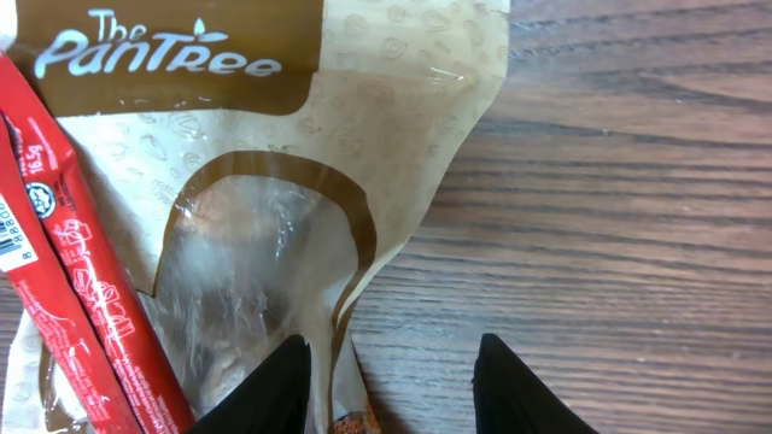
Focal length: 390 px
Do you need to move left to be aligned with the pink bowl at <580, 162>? no pink bowl visible
At which pixel can you see a red wrapper, and how far away, in centimeters? <72, 303>, 9 cm
Point to the beige packet, then give the depth in centimeters. <243, 158>, 9 cm
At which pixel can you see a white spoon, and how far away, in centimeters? no white spoon in view
